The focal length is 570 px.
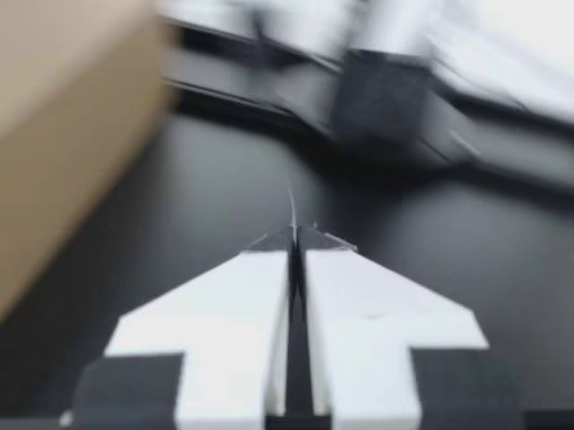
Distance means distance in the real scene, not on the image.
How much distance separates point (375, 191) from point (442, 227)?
0.237ft

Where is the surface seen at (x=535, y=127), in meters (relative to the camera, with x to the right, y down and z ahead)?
(0.283, -0.104, 0.702)

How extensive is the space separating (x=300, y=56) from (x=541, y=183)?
13.25 inches

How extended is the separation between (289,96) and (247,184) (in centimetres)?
13.6

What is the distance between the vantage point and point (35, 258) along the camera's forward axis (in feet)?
1.336

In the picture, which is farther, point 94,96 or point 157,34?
point 157,34

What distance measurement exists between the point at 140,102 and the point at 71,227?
0.164 m

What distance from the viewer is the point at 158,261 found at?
1.424 feet

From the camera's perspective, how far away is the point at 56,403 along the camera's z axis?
332 millimetres

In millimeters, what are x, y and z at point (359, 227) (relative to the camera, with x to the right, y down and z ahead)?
(48, 14, 504)

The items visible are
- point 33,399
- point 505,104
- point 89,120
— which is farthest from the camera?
point 505,104

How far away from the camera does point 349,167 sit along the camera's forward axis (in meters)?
0.573

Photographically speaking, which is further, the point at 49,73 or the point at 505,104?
the point at 505,104

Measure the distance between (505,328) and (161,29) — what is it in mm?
429

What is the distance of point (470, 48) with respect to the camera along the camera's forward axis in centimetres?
83.8

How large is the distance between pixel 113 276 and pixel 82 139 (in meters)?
0.113

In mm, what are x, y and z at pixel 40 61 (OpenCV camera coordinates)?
(-183, -105, 397)

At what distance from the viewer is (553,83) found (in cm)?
77.8

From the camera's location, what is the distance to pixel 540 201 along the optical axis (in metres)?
0.581

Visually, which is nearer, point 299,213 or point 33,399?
point 33,399

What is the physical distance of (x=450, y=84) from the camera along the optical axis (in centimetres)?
72.2

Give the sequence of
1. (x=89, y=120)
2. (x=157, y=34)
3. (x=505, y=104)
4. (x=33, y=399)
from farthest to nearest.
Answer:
(x=505, y=104) > (x=157, y=34) > (x=89, y=120) > (x=33, y=399)

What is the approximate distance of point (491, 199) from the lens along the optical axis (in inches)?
22.44
